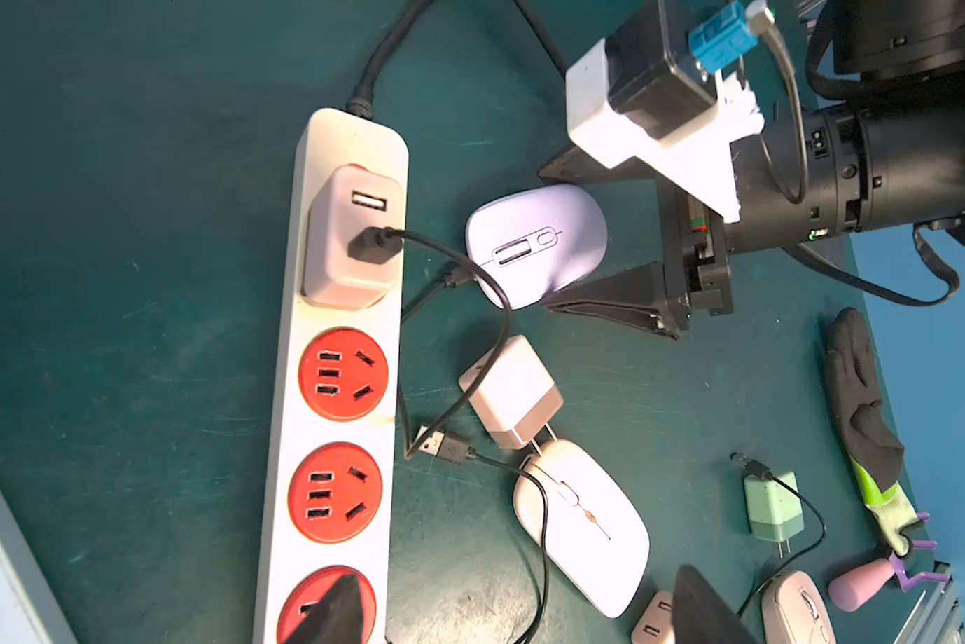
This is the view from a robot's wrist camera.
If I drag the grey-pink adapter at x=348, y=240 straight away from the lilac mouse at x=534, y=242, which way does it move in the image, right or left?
left

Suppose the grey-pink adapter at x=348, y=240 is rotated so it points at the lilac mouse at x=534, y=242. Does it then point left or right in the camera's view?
right

